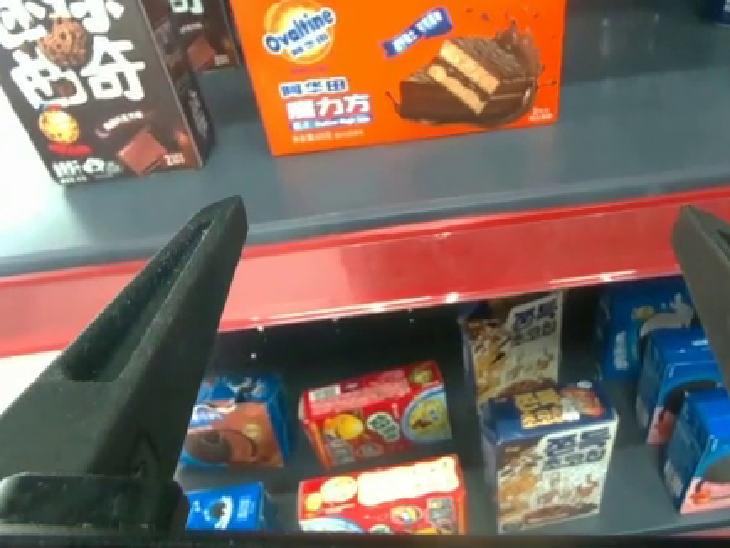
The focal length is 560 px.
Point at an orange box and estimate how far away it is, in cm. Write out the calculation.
Location: (402, 41)
Edges: (247, 61), (561, 28)
Apparent size = sqrt((561 - 247)^2 + (61 - 28)^2) = 316 px
True size: about 17.2 cm
Depth = focal length * true size / apparent size = 560 * 17.2 / 316 = 30.5 cm
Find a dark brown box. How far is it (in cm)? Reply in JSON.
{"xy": [63, 2], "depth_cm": 26.8}
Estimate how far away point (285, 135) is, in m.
0.33
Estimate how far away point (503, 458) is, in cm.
48.6
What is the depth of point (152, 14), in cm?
28.2
